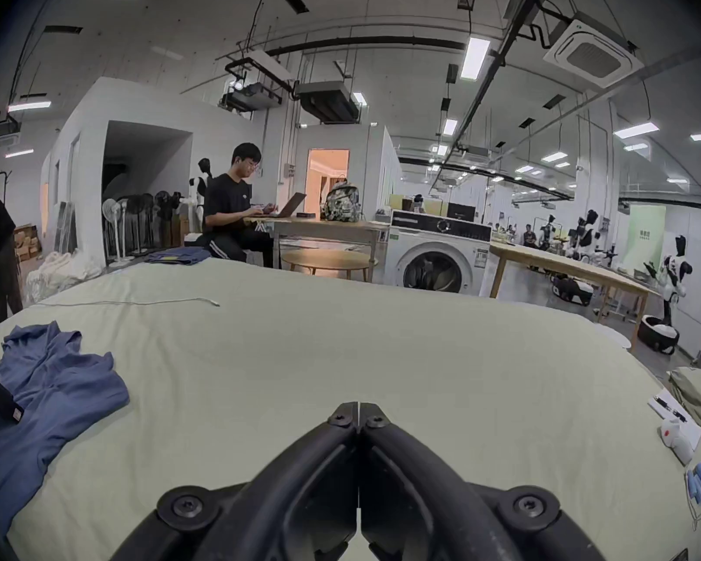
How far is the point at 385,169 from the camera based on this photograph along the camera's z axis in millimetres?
6392

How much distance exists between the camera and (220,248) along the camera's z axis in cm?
151.6

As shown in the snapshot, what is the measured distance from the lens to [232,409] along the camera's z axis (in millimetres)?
290

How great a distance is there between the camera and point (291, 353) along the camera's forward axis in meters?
0.44

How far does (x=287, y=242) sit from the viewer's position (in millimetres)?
1864

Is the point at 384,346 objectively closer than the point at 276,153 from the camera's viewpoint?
Yes

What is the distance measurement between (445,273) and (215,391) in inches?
53.11

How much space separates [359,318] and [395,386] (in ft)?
0.83

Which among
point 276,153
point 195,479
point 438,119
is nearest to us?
point 195,479

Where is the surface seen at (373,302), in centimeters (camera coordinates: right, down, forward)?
(6.8, 6.3, 72.8)

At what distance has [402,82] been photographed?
5.67 m

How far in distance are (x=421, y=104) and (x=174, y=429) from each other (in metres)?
9.22

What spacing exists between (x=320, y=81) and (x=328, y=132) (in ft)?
5.46

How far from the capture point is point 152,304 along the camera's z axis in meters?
0.53

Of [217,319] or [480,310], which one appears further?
[480,310]

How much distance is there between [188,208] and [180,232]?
525mm

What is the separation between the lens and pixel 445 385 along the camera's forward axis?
1.234 ft

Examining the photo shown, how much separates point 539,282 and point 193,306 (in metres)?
5.80

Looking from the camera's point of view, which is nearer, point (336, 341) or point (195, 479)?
point (195, 479)

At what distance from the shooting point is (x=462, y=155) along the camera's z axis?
23.503 feet

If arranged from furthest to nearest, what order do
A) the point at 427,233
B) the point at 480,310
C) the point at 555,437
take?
1. the point at 427,233
2. the point at 480,310
3. the point at 555,437

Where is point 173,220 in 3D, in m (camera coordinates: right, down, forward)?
(-3.365, -1.194, 3.866)

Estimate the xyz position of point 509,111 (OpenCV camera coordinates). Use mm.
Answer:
(5098, -5653, 5774)
